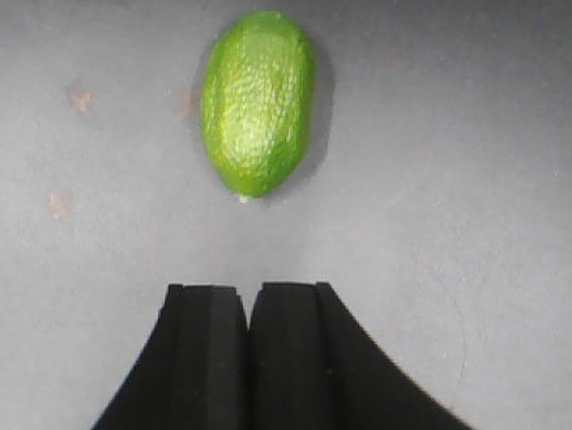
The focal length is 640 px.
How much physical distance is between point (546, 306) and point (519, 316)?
0.013 meters

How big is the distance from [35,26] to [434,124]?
201mm

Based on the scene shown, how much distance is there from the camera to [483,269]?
0.308 meters

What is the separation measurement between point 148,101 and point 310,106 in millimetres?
85

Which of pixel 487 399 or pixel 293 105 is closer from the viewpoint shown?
pixel 293 105

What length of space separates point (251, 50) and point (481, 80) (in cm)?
11.6

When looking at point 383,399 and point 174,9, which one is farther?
point 174,9

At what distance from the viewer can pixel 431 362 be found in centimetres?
30.8

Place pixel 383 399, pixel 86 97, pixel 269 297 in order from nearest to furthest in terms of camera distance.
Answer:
pixel 383 399, pixel 269 297, pixel 86 97

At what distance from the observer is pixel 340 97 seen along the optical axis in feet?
1.010

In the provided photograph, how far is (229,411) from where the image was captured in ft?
0.267

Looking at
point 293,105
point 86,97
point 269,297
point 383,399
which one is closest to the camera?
point 383,399

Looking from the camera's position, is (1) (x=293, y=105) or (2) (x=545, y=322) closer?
(1) (x=293, y=105)

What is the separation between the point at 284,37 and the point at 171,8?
0.074 meters

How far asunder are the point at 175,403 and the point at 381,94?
247 mm

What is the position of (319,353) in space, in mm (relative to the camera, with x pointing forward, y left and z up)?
(96, -5, -20)

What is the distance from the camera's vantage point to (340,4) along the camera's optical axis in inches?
12.11

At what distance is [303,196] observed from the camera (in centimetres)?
30.8

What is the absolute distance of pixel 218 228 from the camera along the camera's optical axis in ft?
1.010

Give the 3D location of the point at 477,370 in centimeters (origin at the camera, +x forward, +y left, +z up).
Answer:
(30.8, -8.7, -7.0)

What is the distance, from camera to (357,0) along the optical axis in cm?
30.8

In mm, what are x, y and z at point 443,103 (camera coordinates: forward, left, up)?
(308, -75, 53)

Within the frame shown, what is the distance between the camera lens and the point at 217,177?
30.8 centimetres
